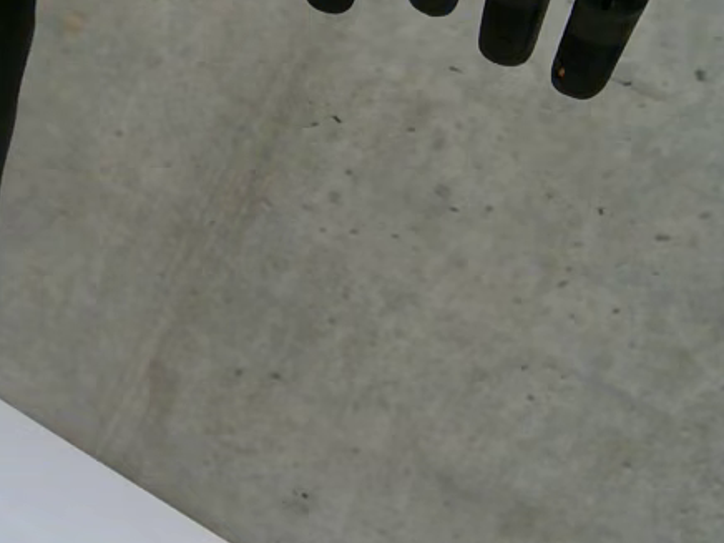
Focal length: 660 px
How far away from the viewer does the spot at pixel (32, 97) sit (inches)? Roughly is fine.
Approx. 28 in
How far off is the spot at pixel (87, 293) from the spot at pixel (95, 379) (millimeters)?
Approx. 92 mm
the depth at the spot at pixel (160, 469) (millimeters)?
Approx. 663 mm
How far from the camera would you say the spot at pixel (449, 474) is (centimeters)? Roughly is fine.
Approx. 63 cm
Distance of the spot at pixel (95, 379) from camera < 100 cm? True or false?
True
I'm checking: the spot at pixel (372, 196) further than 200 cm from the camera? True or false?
False
